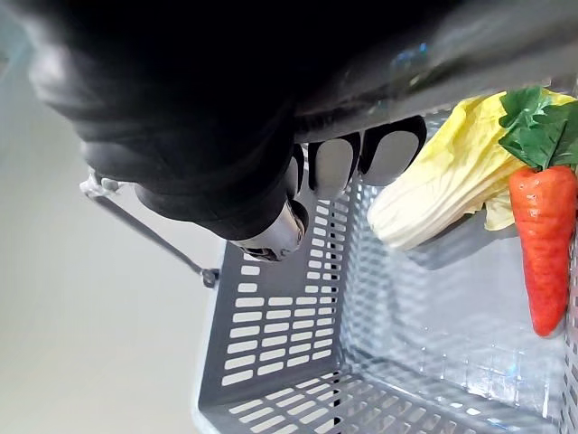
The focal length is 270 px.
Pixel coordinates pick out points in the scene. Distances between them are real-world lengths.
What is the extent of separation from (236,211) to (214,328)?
0.640 feet

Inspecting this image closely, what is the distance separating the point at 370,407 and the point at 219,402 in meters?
0.14

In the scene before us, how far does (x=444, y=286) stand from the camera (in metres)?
0.27

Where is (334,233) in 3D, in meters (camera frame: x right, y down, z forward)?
(0.065, 0.008, 0.331)

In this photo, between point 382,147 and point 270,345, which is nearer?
point 382,147

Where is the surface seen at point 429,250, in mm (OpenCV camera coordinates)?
(151, 23, 277)

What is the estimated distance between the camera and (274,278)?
0.26 m

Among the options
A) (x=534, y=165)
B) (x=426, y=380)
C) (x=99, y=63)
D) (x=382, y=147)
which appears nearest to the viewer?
(x=99, y=63)

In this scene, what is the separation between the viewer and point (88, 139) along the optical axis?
0.06 meters

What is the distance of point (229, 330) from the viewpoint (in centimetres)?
24.5

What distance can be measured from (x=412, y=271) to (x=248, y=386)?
0.20 m

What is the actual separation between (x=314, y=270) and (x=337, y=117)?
0.25 meters

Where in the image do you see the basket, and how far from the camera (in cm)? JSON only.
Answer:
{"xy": [272, 317], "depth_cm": 26.9}

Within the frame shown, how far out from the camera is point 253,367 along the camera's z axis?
0.25 m

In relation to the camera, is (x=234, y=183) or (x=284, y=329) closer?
(x=234, y=183)

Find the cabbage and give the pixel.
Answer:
(433, 180)

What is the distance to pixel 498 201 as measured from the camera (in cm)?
22.7

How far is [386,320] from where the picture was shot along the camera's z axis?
0.993 feet

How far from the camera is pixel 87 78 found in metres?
0.04
